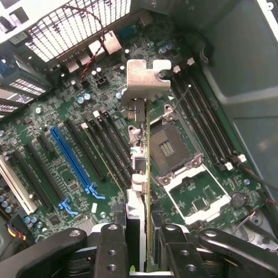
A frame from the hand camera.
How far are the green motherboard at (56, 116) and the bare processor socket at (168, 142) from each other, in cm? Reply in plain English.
The segment joining the green motherboard at (56, 116) and the bare processor socket at (168, 142) has a length of 15.3 cm.
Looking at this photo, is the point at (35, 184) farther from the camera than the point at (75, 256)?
yes
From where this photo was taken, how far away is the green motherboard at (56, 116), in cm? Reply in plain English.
The z-distance from the camera to the green motherboard at (56, 116) is 29.4 cm.
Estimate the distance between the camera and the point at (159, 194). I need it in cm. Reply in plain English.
Along the camera's viewing axis, the point at (159, 194) is 31.3 cm out.
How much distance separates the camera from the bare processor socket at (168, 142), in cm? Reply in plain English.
The range from the camera to the bare processor socket at (168, 142) is 30.9 cm.
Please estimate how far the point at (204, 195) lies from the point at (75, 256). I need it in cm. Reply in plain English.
A straight line from the point at (204, 195) to the point at (75, 256) would be 25.8 cm long.
